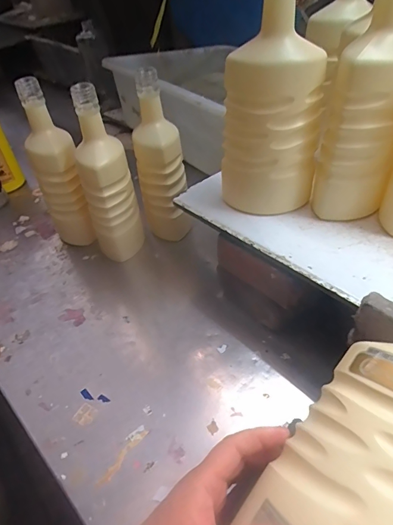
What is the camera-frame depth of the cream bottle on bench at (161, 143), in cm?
56.5
